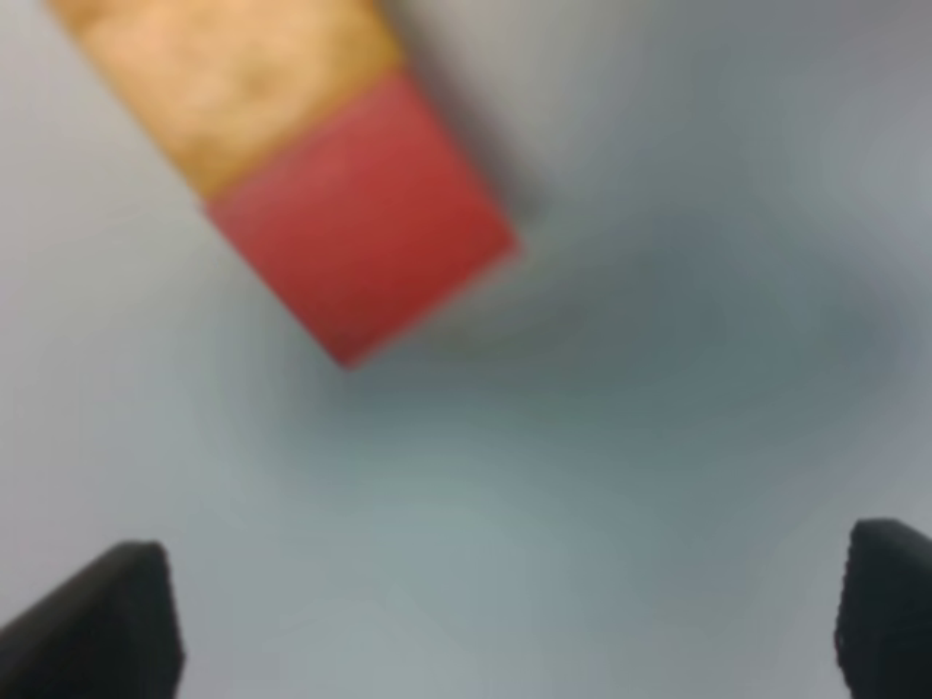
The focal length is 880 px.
### Which way should you move, and how far in each direction, so you point directly at the red block? (Unit: cm)
left: 2 cm / up: 3 cm

### Along the approach axis, how far is the red block ahead of the jaws? (Unit: cm)
6 cm

